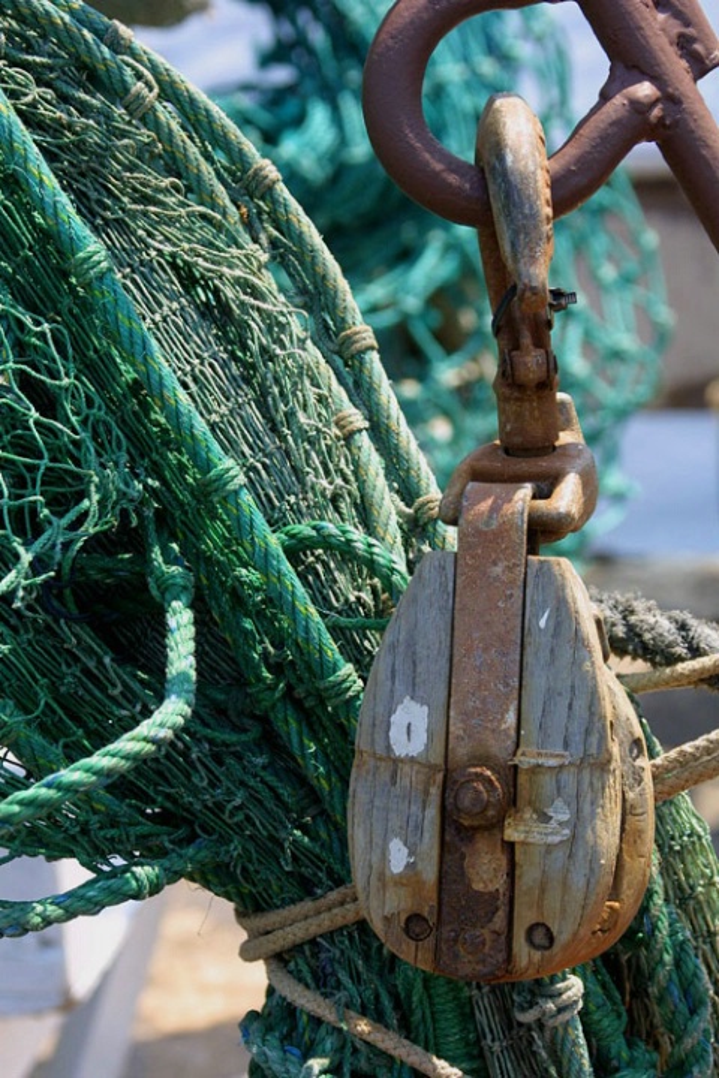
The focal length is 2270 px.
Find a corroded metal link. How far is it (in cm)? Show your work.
Pixel: (519, 271)
Edge pixels: (510, 95), (531, 454)
Apparent span = sqrt((531 - 510)**2 + (454 - 95)**2) = 360 px
Physical span ~ 18.5 cm
Distance = focal length * physical span / apparent span = 2270 * 18.5 / 360 = 116.7 cm
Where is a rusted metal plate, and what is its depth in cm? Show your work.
Pixel: (481, 731)
Edge pixels: (468, 978), (495, 488)
Apparent span = sqrt((495 - 468)**2 + (978 - 488)**2) = 491 px
Physical span ~ 24.5 cm
Distance = focal length * physical span / apparent span = 2270 * 24.5 / 491 = 113.3 cm
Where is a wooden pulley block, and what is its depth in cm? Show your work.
Pixel: (498, 762)
Edge pixels: (489, 484), (502, 978)
Apparent span = sqrt((502 - 489)**2 + (978 - 484)**2) = 494 px
Physical span ~ 24.8 cm
Distance = focal length * physical span / apparent span = 2270 * 24.8 / 494 = 114.0 cm
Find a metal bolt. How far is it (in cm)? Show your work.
Pixel: (478, 798)
Edge pixels: (472, 768), (483, 827)
Apparent span = sqrt((483 - 472)**2 + (827 - 768)**2) = 60 px
Physical span ~ 2.9 cm
Distance = focal length * physical span / apparent span = 2270 * 2.9 / 60 = 109.7 cm
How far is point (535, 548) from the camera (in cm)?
116.6
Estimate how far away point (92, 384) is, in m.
1.302
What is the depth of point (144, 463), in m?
1.303
